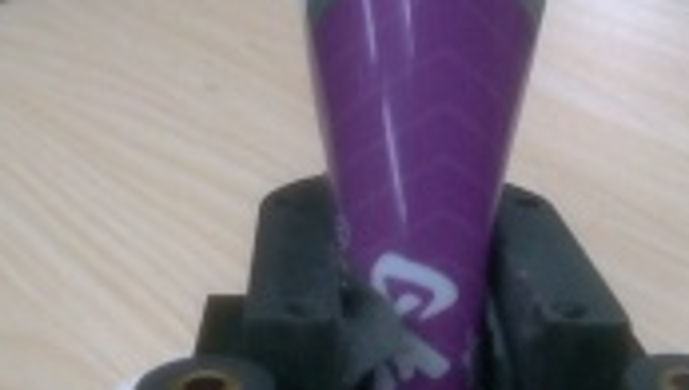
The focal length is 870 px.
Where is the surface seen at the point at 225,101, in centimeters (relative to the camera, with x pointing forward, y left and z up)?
(37.4, 5.2, 4.1)

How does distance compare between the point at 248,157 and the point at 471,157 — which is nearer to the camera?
the point at 471,157

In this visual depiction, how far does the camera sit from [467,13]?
0.086 metres

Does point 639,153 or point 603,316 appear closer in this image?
point 603,316

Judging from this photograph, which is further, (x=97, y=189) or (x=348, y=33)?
(x=97, y=189)

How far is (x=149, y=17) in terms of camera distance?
0.450 m

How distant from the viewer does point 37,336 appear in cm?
26.4

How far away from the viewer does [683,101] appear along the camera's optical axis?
1.129 ft

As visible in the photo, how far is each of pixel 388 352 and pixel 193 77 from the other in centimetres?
32.8

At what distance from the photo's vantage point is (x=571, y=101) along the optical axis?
351 millimetres

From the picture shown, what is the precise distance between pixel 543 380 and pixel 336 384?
0.058ft

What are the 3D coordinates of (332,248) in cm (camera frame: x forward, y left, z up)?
(8.5, 0.1, -0.5)

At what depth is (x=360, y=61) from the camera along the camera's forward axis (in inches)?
3.39

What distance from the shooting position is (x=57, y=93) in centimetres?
39.1

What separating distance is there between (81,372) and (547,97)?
0.210 meters

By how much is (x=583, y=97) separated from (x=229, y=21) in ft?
0.604

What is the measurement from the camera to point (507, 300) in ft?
0.270

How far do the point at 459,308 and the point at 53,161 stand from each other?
293 mm

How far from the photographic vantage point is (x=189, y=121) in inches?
14.26

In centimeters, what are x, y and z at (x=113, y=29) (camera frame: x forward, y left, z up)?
(44.2, 11.9, 8.5)

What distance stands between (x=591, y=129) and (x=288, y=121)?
119 mm
